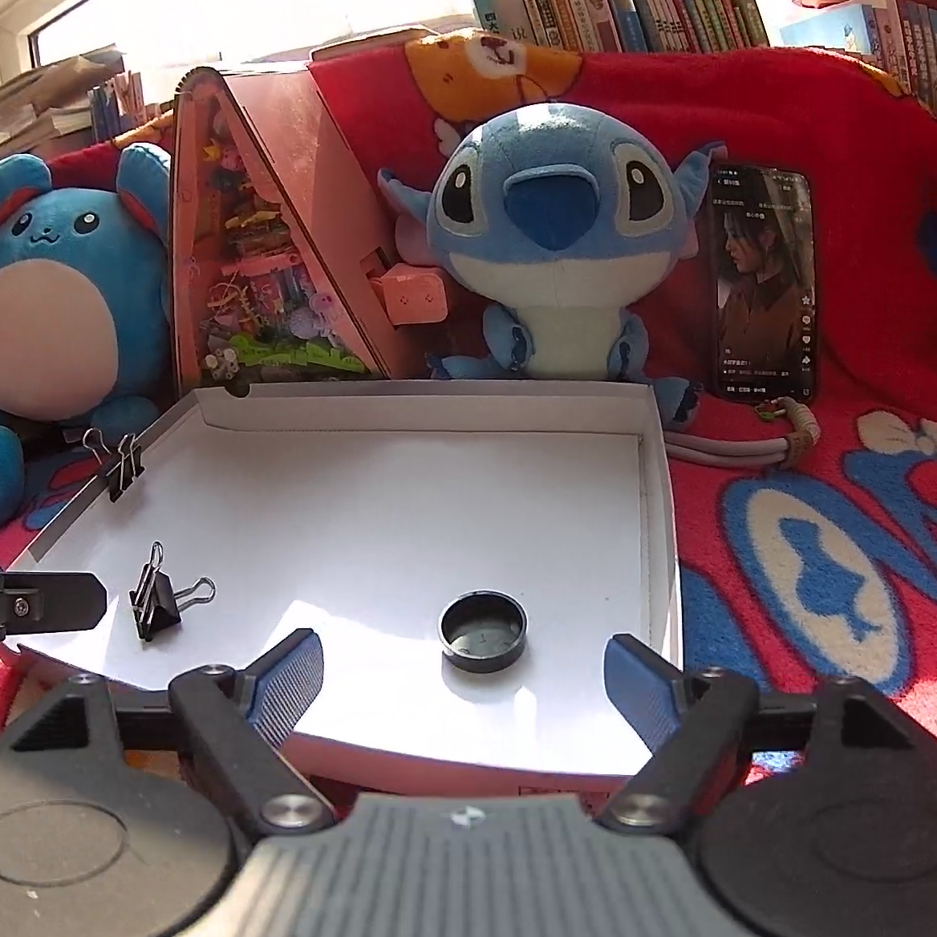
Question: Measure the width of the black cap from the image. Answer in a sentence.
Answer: The black cap is approximately 3 centimetres in width.

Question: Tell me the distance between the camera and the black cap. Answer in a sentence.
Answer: The range from the camera to the black cap is 22 centimetres.

